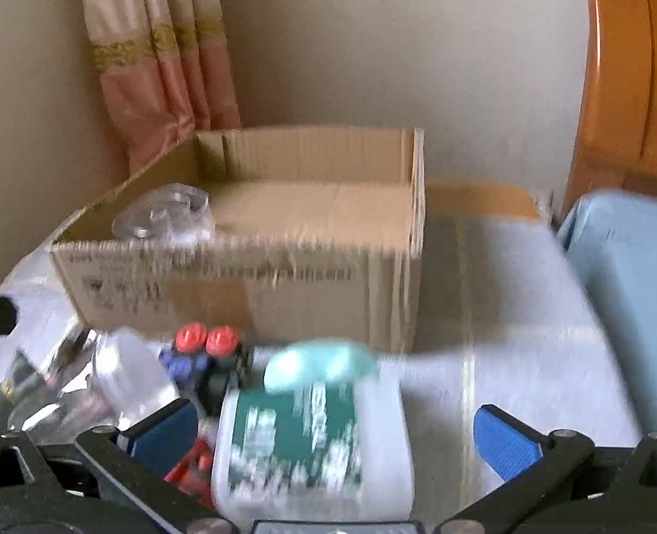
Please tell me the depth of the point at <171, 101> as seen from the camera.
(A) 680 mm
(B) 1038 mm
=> (A) 680 mm
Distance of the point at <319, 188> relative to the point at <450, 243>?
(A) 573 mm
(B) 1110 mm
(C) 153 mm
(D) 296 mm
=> (C) 153 mm
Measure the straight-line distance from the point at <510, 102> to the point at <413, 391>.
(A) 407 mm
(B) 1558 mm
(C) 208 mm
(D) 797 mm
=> (D) 797 mm
